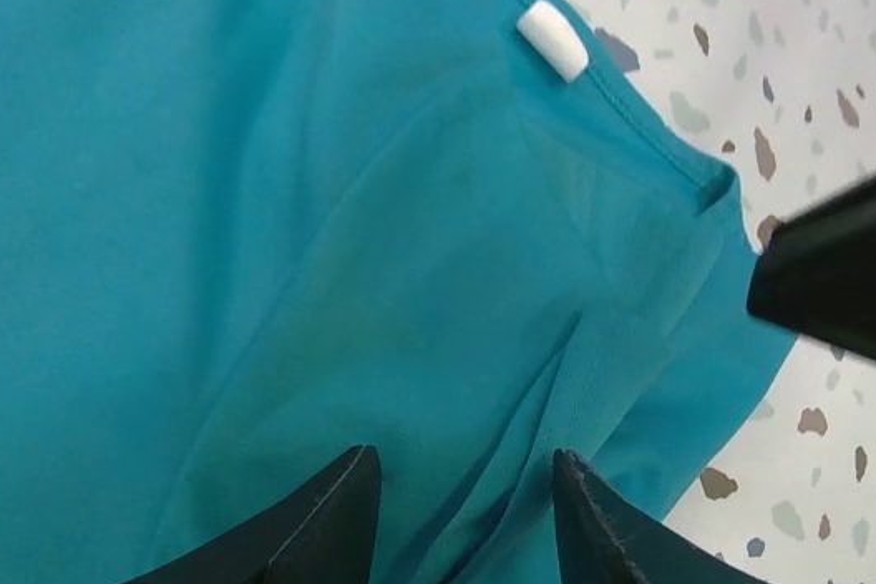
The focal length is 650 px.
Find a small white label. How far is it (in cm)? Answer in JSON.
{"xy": [546, 29], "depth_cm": 20.8}
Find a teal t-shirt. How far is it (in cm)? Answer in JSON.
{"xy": [292, 214], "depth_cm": 15.5}
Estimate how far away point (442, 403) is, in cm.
17.1
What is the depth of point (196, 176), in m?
0.152
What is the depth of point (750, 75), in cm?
27.6
